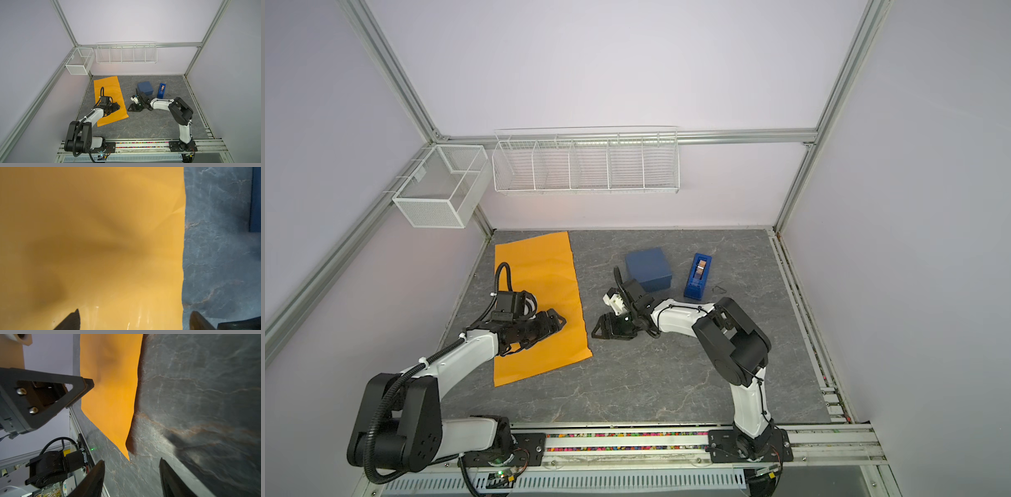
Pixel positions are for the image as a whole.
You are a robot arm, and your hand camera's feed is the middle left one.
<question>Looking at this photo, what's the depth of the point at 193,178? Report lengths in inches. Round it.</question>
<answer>It's roughly 7 in from the lens.</answer>
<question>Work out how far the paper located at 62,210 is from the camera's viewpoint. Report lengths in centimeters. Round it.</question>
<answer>Roughly 11 cm.</answer>
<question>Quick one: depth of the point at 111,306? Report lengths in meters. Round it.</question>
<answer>Maybe 0.13 m.</answer>
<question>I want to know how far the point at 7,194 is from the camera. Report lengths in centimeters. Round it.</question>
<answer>Close to 9 cm.</answer>
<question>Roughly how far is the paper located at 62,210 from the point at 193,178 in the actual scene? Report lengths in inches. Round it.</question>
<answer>It's about 6 in.</answer>
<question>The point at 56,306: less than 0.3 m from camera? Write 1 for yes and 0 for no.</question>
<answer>1</answer>
